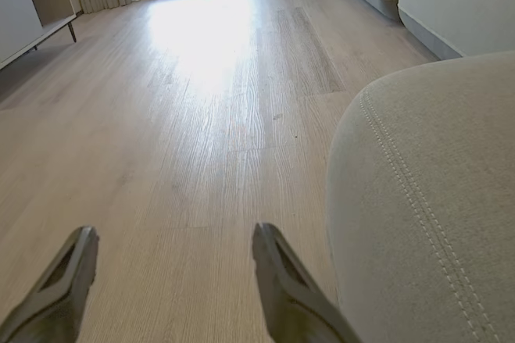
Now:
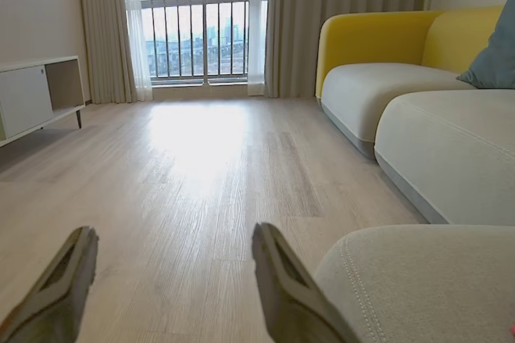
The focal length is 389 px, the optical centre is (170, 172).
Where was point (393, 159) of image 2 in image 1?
[419, 14]
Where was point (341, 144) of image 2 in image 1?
[361, 9]
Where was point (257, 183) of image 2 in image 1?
[269, 66]
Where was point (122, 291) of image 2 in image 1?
[140, 194]
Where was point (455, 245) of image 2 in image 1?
[497, 76]
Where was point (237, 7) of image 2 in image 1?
out of view
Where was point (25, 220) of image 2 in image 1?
[36, 142]
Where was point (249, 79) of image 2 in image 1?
out of view
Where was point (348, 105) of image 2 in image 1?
out of view
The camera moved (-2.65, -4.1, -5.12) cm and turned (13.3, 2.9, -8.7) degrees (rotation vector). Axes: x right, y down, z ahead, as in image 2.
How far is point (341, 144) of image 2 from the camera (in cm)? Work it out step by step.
Match in image 1: (361, 9)
Lens distortion: small
Corrected for the turn = (361, 9) rotated by (-13.3, -2.9, 8.7) degrees = (341, 136)
Shift in y = 136 - 144 = -8 px, too small to triangulate
Depth ≈ 201.0 cm
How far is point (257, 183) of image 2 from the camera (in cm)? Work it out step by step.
Match in image 1: (269, 66)
Lens distortion: small
Corrected for the turn = (269, 66) rotated by (-13.3, -2.9, 8.7) degrees = (253, 173)
Shift in y = 173 - 183 = -10 px
Pixels from centre = 173 - 172 = 1 px
Depth = (focal length × move down - pixels from centre × move ahead) / shift = (389 × (-4.1) - 1 × (-5.12)) / (-10) = (-1594.9 - (-5.12)) / (-10) = -1589.78 / (-10) = 159.0 cm
